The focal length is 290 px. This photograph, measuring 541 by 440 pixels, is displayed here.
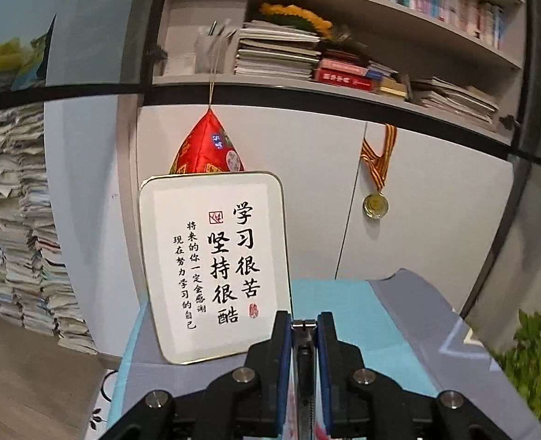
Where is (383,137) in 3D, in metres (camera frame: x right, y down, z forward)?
(0.256, -0.197, 0.603)

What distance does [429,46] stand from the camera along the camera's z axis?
27.22 inches

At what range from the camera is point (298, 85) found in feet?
1.881

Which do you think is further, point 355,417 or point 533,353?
point 533,353

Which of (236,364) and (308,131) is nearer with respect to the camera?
(236,364)

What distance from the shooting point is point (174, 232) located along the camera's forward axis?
0.336m

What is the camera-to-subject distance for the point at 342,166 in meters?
0.631

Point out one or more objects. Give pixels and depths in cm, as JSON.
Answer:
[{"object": "framed calligraphy board", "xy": [218, 266], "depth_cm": 35.5}, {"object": "dark metal pen", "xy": [305, 405], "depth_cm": 10.7}, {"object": "medal", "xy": [376, 206], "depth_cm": 65.3}]

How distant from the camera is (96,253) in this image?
0.628m

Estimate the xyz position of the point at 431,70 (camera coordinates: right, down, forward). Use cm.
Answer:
(52.0, -53.0, 75.6)

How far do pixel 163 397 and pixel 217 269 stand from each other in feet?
0.965

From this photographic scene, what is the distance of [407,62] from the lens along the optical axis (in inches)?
29.55

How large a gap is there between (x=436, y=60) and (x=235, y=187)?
87.4cm

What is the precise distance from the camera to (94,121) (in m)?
0.504

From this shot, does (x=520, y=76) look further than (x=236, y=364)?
Yes

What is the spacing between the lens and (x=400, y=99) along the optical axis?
0.636m

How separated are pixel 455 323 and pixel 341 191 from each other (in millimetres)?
391

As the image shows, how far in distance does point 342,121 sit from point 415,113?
0.651 ft
